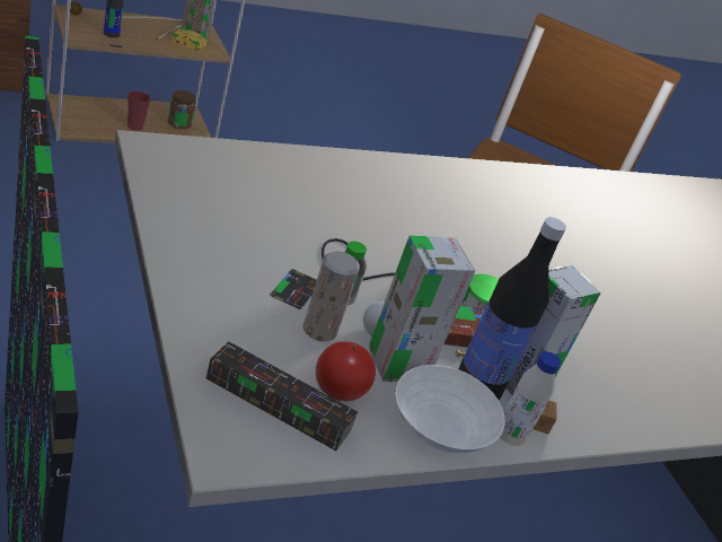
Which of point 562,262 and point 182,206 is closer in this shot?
point 182,206

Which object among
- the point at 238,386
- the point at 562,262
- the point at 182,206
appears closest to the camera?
the point at 238,386

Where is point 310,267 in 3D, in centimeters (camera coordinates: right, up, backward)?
(-8.2, 0.6, -146.8)

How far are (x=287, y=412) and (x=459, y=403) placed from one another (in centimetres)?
26.4

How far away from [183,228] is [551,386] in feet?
2.101

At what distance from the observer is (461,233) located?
1.681m

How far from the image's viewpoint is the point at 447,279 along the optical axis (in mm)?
1197

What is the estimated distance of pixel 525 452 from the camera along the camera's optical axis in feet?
4.121

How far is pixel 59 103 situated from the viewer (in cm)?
278.2

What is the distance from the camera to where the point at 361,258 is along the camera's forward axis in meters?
1.372

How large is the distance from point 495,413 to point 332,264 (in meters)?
0.310

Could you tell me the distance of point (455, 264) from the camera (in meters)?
1.199

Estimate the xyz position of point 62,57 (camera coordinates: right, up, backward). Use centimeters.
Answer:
(-88.5, 63.5, -269.5)

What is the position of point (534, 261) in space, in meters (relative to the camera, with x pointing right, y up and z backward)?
(0.232, 0.013, -1.194)

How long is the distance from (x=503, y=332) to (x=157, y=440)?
1.059 meters

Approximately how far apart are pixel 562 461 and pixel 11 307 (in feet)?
3.618

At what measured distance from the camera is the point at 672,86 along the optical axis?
2375mm

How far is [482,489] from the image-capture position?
216.1cm

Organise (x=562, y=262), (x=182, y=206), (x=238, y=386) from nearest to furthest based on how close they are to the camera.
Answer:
(x=238, y=386), (x=182, y=206), (x=562, y=262)

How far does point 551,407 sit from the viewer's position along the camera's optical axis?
4.257ft

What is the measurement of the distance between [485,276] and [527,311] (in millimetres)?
314
